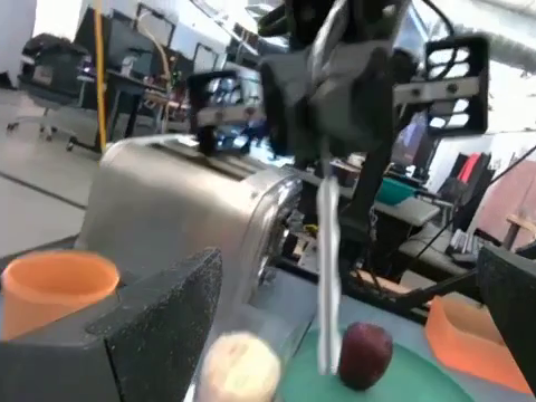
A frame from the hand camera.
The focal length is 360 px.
> Suppose the orange cup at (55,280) slid a tiny bit right within the picture. Would its on-screen distance from the dark red fruit at (367,344) grow?
A: yes B: no
B
> Suppose an object were set at the exact midpoint of the orange cup and the dark red fruit at (367,344). Would it show up left of the orange cup in the image?
A: yes B: no
B
